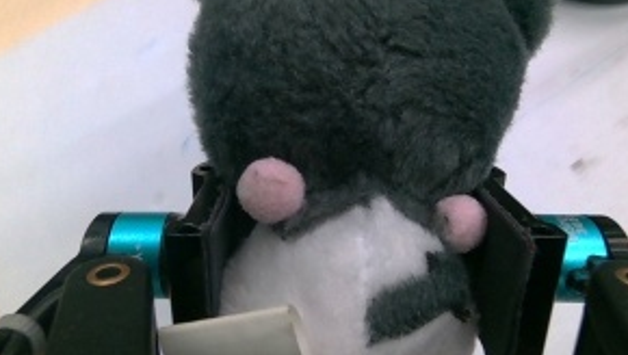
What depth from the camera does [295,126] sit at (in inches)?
2.85

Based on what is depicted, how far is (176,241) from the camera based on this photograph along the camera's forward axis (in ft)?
0.248

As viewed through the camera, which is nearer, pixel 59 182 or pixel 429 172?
pixel 429 172

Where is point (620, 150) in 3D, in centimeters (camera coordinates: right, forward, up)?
(17.2, 26.9, 1.5)

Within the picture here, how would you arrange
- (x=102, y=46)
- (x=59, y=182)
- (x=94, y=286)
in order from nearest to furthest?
(x=94, y=286), (x=59, y=182), (x=102, y=46)

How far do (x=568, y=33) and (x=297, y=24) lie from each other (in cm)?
27.8

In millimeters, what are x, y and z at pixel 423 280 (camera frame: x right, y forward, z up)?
(18, 77, -17)

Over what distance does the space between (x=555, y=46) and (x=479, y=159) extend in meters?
0.249

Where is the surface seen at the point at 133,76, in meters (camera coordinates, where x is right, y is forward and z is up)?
(-0.109, 0.277, 0.060)

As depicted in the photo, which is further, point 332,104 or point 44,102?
point 44,102

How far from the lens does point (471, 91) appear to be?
0.075m

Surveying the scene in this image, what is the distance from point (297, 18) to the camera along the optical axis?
0.070m

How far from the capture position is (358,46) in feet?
0.231

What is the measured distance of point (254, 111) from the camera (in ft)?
0.239

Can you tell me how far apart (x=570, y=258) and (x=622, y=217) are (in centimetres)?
21.5

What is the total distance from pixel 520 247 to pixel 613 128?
0.798ft

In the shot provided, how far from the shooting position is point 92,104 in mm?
271

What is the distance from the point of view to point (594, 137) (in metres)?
0.271

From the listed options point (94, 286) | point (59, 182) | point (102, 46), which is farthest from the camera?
point (102, 46)

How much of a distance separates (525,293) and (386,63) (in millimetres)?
44

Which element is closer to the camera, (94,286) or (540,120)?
(94,286)

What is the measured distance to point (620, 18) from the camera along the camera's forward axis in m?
0.294

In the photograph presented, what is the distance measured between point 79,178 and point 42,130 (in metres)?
0.039
